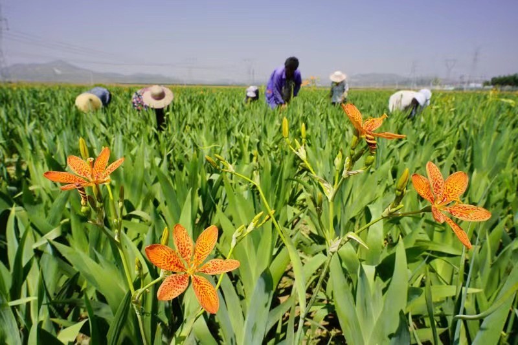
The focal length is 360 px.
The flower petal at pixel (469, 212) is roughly 1.0 centimetres across.
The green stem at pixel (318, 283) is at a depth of 25.5 centimetres.
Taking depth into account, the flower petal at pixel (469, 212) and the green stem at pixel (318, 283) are 11.2 centimetres apart.
